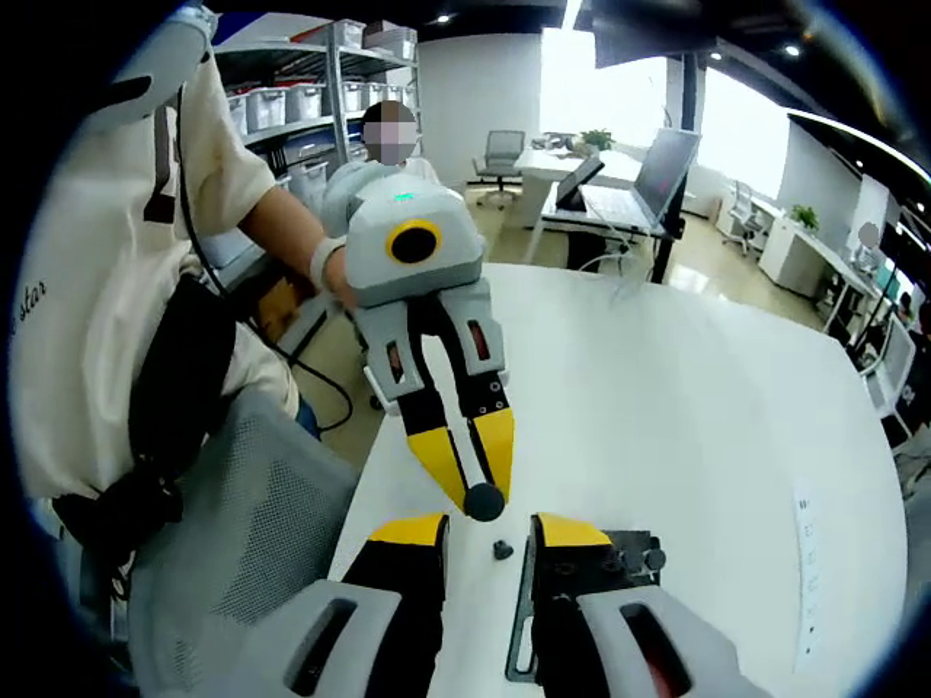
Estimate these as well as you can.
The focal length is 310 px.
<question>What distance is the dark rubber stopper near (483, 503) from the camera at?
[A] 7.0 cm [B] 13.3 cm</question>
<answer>[B]</answer>
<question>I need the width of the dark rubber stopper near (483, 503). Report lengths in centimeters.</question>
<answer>1.8 cm</answer>
